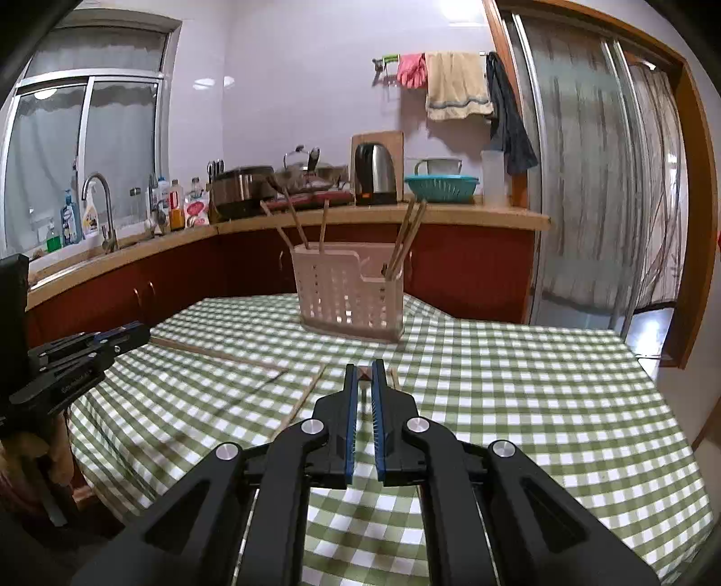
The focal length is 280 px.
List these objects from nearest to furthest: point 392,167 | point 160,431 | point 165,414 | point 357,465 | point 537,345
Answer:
1. point 357,465
2. point 160,431
3. point 165,414
4. point 537,345
5. point 392,167

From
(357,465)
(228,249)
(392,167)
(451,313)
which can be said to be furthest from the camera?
(228,249)

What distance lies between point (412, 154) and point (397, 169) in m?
0.112

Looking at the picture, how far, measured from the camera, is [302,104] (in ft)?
3.910

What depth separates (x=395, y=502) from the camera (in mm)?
186

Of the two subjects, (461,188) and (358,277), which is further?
(461,188)

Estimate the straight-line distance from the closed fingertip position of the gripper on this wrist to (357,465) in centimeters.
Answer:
14.9

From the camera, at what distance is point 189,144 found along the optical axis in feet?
4.010

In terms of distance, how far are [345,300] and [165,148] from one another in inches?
62.20

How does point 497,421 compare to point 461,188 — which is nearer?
point 497,421

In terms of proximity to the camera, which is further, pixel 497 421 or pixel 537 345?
pixel 537 345

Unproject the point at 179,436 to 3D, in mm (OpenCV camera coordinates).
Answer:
(-217, 156, 245)

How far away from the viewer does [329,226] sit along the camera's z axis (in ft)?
2.617

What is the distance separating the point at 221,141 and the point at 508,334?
6.355 feet

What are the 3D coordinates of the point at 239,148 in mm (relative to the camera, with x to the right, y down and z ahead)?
(-777, -983, 1419)

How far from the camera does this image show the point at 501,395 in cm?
29.4

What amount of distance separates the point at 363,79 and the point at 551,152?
3.454 ft

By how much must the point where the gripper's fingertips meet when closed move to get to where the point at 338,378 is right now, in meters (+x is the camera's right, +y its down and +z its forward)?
(-0.033, 0.063, 0.227)

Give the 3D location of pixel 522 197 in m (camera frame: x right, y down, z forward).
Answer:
(0.690, -0.461, 0.986)

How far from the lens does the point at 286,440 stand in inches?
2.71

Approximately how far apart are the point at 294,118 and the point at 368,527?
1.652 m

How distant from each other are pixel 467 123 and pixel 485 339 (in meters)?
1.063

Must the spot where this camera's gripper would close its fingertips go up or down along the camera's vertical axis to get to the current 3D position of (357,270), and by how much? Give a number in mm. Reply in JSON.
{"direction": "up", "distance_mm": 85}

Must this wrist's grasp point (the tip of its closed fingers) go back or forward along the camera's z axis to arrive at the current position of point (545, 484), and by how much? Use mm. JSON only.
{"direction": "back", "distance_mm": 86}

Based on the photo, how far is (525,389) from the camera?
29.6 centimetres

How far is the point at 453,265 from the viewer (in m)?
0.710

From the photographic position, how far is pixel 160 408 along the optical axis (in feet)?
0.935
